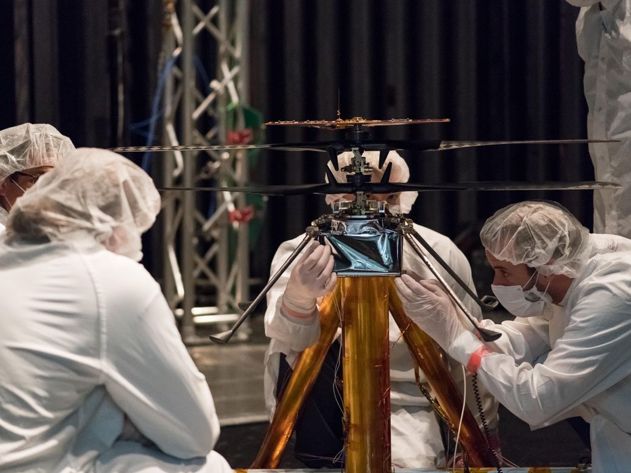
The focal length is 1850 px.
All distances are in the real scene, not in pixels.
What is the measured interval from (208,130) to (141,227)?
7.41 metres

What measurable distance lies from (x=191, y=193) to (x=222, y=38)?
2.66 ft

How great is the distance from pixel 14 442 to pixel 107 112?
6.62 meters

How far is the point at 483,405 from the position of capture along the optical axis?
194 inches

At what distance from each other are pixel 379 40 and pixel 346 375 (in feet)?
21.4

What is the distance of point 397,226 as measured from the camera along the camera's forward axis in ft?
12.4

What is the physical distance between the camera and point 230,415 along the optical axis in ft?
24.1

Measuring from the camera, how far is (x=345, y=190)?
379cm

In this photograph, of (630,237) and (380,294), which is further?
(630,237)

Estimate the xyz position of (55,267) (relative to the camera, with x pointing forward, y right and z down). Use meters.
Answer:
(2.90, -0.41, 0.05)

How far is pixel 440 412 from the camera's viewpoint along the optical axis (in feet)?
14.0

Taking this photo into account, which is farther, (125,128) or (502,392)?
(125,128)

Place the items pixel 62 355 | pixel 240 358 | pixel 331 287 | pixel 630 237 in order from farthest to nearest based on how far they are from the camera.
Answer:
pixel 240 358, pixel 630 237, pixel 331 287, pixel 62 355

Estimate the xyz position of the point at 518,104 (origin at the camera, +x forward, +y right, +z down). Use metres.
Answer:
(10.44, 1.14, -0.75)

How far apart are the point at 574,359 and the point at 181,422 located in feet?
3.45

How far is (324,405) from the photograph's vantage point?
4.73 meters

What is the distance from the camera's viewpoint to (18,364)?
2804mm

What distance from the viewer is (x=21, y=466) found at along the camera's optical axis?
2872 millimetres

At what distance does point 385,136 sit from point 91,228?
716cm

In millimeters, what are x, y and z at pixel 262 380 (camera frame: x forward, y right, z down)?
(8429, -243, 657)

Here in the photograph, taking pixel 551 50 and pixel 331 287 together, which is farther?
pixel 551 50

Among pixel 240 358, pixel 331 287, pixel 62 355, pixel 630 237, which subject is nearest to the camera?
pixel 62 355

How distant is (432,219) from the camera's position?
423 inches
